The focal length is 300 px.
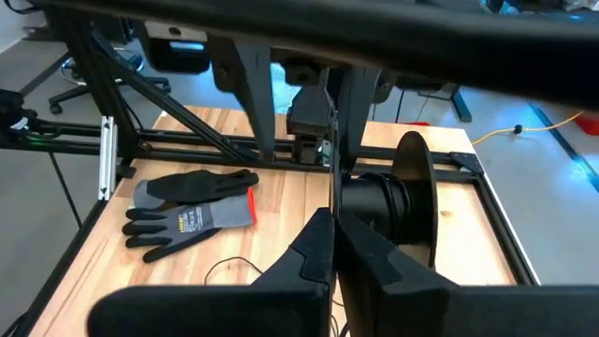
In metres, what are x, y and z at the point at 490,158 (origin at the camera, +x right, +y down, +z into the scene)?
(1.159, -0.065, 1.874)

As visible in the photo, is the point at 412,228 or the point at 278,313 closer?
the point at 278,313

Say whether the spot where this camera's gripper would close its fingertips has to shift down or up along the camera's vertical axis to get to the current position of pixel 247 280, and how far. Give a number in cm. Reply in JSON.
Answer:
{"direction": "down", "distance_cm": 15.6}

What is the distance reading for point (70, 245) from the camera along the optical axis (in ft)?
1.591

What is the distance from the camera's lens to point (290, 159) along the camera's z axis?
633mm

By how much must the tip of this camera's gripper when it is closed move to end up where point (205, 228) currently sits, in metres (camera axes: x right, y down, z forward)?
(-0.180, 0.083, 0.402)

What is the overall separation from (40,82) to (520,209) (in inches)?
118.31

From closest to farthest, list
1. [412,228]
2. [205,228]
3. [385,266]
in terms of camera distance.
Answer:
1. [385,266]
2. [412,228]
3. [205,228]

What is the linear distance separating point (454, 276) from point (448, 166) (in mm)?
259

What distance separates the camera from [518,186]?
1.742m

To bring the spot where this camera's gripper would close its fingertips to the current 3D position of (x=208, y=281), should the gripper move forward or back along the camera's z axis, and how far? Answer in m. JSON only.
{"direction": "forward", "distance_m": 0.359}

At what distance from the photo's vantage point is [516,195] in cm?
169.6

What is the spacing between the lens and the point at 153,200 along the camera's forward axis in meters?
0.517

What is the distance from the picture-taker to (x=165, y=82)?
2009 millimetres

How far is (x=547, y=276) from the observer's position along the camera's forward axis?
4.550ft

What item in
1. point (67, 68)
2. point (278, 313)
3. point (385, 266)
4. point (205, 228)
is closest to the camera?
point (278, 313)

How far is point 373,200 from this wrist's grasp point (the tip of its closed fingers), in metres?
0.026

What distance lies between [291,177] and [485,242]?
1.257 feet

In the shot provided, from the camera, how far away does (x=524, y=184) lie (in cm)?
175.7

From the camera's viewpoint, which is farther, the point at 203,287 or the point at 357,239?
the point at 357,239

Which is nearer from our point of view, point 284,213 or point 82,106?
point 284,213

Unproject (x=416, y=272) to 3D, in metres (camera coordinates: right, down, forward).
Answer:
(0.023, 0.021, 0.062)

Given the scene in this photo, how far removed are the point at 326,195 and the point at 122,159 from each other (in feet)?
1.374

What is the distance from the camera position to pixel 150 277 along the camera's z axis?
1.520ft

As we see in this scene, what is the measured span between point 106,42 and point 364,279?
0.555 meters

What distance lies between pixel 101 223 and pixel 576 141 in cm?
272.7

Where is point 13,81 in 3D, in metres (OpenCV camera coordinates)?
(-1.898, -0.567, 1.945)
